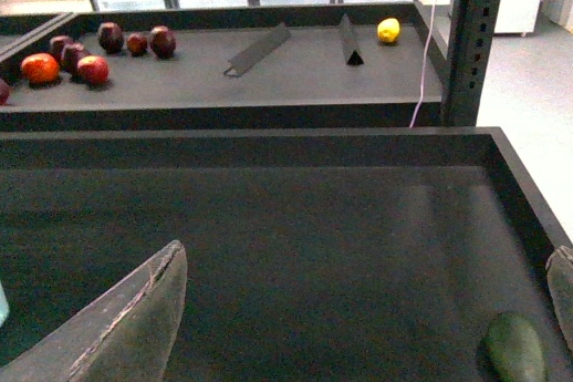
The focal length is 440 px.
fingers to the dark green fruit at (513,344) forward along the gripper's axis = 22.9cm.
fingers-to-dark green fruit at (513,344) vertical offset, tool frame = 33.1cm down.
the dark green fruit at (513,344) left-right relation to gripper = Right.
